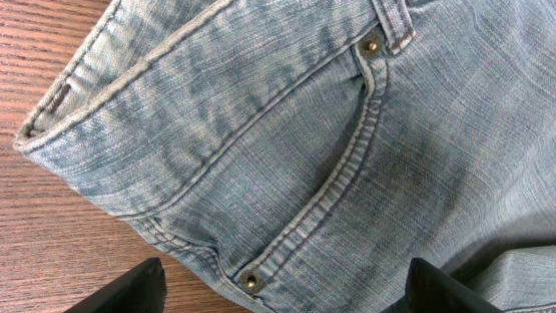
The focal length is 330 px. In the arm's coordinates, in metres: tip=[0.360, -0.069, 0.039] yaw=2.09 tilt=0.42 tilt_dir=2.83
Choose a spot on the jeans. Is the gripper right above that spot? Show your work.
Jeans: at (325, 127)
Spot straight below the gripper: (250, 216)
Offset right in the picture ≈ 0.033 m
Offset up in the picture ≈ 0.038 m
Picture right, in the arm's axes = (cos(yaw), sin(yaw)) = (cos(2.09), sin(2.09)) = (-0.496, 0.868)
Picture up, in the arm's axes = (-sin(yaw), cos(yaw)) = (-0.868, -0.496)
Move = offset right * picture right + offset up * picture up = 0.033 * (-0.496, 0.868) + 0.038 * (-0.868, -0.496) = (-0.049, 0.010) m
New position = tip + move = (0.360, -0.069) + (-0.049, 0.010) = (0.311, -0.059) m
Length of the move = sqrt((-0.049)^2 + 0.010^2) = 0.050 m
Lined up (within 0.02 m)? 0.050 >= 0.02, so no
